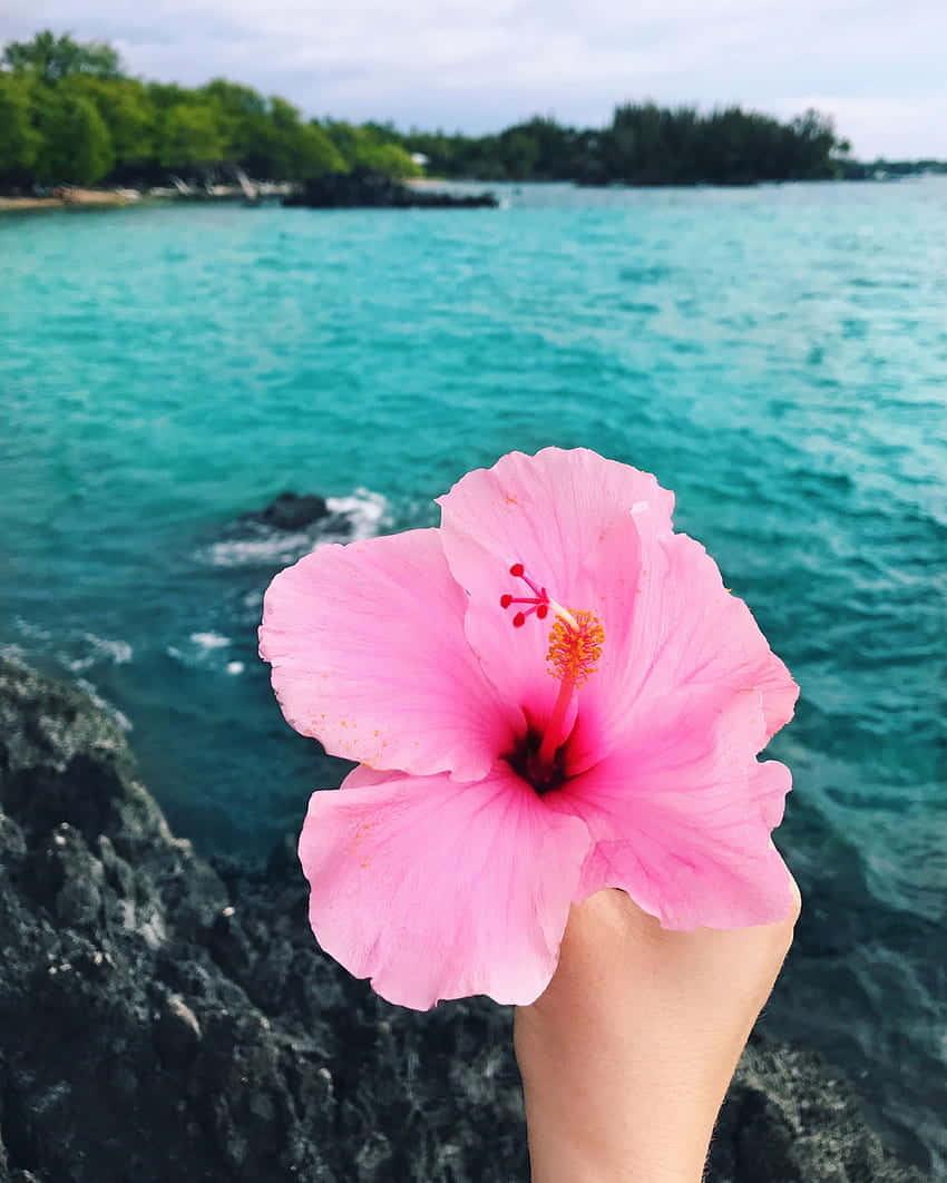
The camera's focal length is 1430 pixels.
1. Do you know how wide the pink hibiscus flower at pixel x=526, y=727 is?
14.4 centimetres
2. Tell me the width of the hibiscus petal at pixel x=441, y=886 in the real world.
6.6 centimetres
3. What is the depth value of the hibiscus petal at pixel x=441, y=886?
35.3 centimetres
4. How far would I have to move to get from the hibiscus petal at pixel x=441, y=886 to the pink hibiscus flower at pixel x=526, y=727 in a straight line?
4.5 centimetres
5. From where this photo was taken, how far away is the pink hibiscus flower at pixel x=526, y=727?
36.2 centimetres
